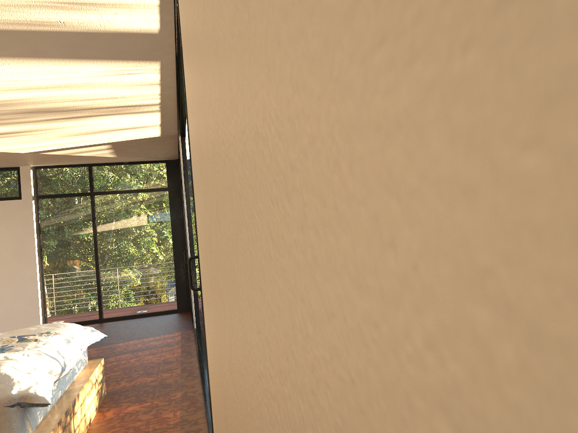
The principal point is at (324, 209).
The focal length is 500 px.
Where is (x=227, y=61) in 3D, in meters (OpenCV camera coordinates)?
(-0.08, -0.12, 0.40)

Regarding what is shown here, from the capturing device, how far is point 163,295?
26.2 feet

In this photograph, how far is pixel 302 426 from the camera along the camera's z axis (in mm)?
229

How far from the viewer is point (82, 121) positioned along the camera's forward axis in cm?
483

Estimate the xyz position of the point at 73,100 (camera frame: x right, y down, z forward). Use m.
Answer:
(-2.10, -0.91, 4.18)

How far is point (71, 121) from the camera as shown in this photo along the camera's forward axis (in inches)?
187

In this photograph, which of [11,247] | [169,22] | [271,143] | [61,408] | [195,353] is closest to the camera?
[271,143]

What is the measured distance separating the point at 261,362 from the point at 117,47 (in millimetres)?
3506

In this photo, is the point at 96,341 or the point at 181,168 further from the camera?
the point at 181,168

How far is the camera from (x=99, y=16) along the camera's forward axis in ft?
9.43

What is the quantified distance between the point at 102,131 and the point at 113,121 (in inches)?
13.9

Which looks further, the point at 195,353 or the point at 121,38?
the point at 195,353

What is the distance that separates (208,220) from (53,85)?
11.7 feet

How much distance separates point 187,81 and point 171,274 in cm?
721

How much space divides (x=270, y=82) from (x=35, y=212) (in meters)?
8.52

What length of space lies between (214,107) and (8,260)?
26.9ft

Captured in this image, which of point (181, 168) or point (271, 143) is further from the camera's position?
point (181, 168)

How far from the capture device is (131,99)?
453cm

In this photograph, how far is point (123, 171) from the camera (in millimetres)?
7965

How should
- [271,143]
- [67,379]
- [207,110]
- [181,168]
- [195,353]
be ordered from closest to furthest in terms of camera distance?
[271,143]
[207,110]
[67,379]
[195,353]
[181,168]

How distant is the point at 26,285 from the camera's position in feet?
24.2

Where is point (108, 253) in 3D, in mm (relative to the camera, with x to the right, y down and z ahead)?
(-3372, 705, 7813)

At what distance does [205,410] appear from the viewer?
3.13m
